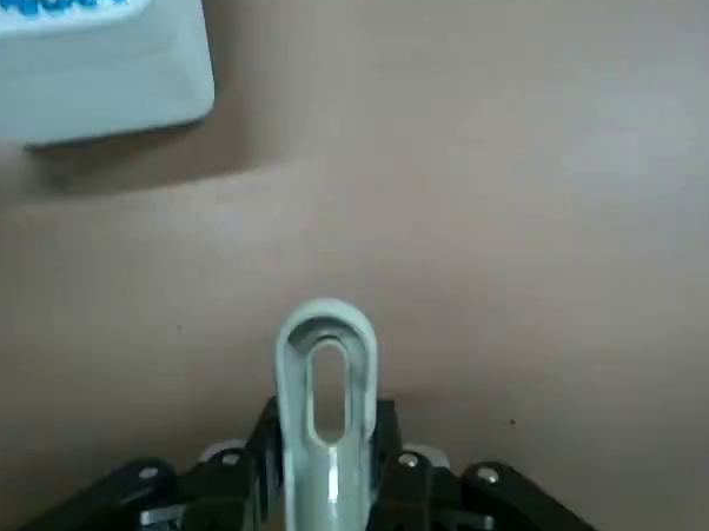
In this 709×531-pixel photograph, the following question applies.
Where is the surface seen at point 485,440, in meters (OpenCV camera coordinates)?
(0.087, 0.116, 0.297)

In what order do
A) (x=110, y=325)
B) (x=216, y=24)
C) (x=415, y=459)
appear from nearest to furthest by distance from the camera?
(x=415, y=459) → (x=110, y=325) → (x=216, y=24)

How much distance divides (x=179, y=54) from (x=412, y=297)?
0.650ft

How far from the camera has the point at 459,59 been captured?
324mm

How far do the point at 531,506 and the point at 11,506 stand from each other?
0.331m

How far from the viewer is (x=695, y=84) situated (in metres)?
0.329

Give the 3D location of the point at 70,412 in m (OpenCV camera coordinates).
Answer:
(-0.182, 0.094, 0.289)

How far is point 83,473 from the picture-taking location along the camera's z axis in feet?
0.936

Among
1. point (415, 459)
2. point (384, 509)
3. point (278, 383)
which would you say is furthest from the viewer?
point (278, 383)

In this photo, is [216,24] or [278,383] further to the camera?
[216,24]

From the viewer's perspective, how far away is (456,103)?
321 millimetres

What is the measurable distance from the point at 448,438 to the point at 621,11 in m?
0.330

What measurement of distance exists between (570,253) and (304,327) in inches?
9.43

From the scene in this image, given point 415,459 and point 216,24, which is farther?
point 216,24

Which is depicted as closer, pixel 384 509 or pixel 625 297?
pixel 384 509

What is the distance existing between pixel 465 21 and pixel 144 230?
0.876 ft

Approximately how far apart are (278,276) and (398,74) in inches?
6.43

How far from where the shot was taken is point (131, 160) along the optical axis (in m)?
0.307

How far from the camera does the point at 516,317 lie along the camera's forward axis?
1.006 ft

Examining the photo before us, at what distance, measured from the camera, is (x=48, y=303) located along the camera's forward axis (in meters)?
0.296

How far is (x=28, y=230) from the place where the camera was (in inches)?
11.80

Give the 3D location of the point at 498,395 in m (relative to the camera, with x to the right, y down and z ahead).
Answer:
(0.096, 0.086, 0.301)

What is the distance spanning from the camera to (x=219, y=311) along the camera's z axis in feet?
0.983
